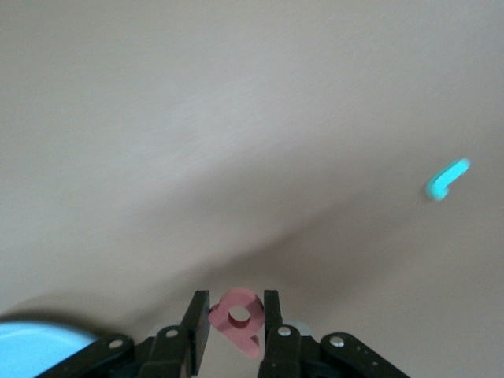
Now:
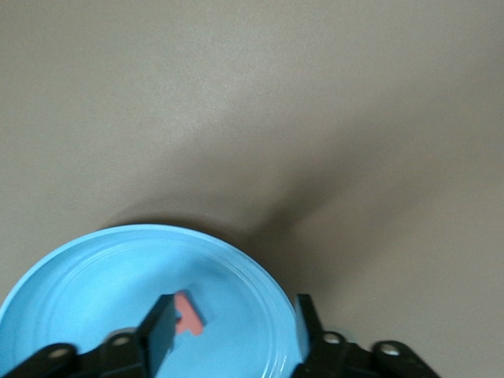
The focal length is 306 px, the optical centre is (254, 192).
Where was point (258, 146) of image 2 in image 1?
[151, 266]
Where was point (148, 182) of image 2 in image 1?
[51, 281]
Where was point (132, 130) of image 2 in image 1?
[44, 237]
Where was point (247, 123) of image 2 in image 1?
[144, 245]
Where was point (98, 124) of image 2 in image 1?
[14, 227]
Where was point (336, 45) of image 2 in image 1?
[230, 192]
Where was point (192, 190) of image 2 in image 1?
[88, 294]
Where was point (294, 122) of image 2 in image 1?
[185, 250]
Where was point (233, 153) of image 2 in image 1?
[129, 269]
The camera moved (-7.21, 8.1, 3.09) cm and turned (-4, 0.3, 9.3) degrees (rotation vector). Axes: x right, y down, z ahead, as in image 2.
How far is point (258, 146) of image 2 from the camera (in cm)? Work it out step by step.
Match in image 1: (151, 266)
Lens distortion: small
Without the rotation = (151, 266) rotated by (4, -0.3, -9.3) degrees = (162, 259)
Shift in y = 259 - 146 = 113 px
Pixels from centre = 259 - 192 = 67 px
Depth = (focal length * move down - pixels from centre * move ahead) / shift = (306 * 8.1 - 67 * 3.09) / 113 = (2478.6 - 207.03) / 113 = 2271.57 / 113 = 20.1 cm
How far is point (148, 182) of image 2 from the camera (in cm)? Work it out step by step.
Match in image 1: (51, 281)
Lens distortion: small
Without the rotation = (51, 281) rotated by (4, -0.3, -9.3) degrees = (68, 290)
Shift in y = 290 - 182 = 108 px
Pixels from centre = 290 - 192 = 98 px
Depth = (focal length * move down - pixels from centre * move ahead) / shift = (306 * 8.1 - 98 * 3.09) / 108 = (2478.6 - 302.82) / 108 = 2175.78 / 108 = 20.1 cm
